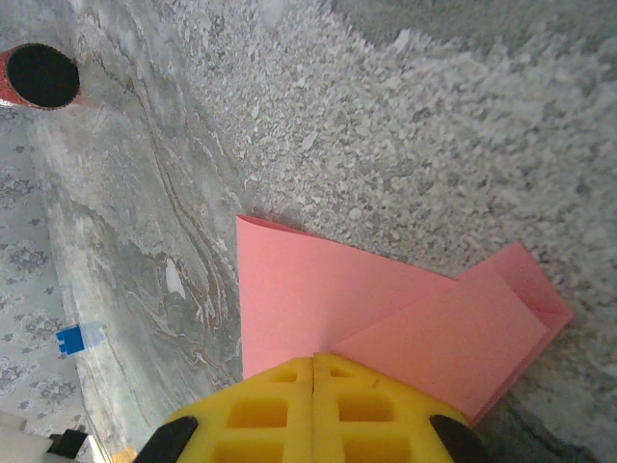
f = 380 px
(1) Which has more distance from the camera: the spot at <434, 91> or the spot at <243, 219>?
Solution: The spot at <243, 219>, by depth.
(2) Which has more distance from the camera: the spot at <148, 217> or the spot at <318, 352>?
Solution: The spot at <148, 217>, by depth.
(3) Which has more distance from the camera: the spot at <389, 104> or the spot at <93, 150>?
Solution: The spot at <93, 150>, by depth.
